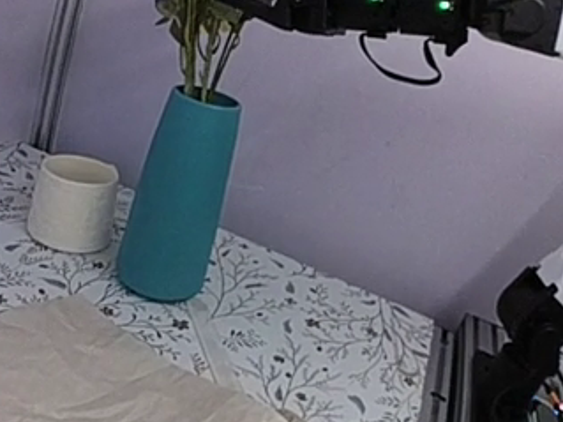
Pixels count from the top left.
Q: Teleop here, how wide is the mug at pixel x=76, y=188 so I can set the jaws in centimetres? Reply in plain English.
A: That'd be about 9.0 centimetres.
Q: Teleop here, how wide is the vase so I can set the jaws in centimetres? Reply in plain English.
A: That'd be about 8.7 centimetres.
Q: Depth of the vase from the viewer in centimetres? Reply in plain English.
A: 57.8 centimetres, roughly.
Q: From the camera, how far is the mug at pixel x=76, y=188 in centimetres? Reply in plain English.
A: Roughly 62.6 centimetres from the viewpoint.
